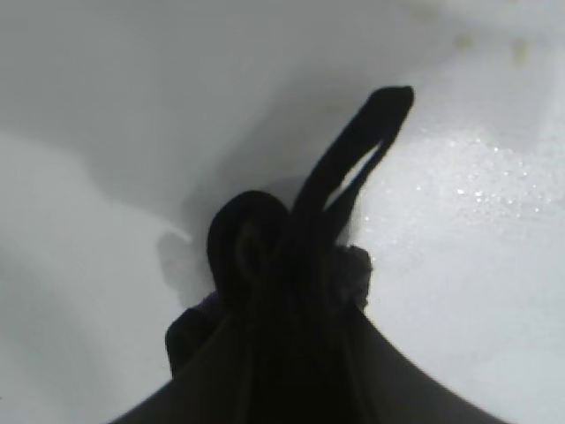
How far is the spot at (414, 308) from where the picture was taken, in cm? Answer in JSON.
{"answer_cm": 15.4}
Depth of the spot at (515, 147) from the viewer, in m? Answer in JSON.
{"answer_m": 0.124}
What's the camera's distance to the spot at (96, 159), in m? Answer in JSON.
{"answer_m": 0.130}
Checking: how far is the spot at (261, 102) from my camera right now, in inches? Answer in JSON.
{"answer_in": 4.7}
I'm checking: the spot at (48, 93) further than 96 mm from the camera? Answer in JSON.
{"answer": true}
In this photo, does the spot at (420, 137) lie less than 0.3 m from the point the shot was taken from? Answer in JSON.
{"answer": true}
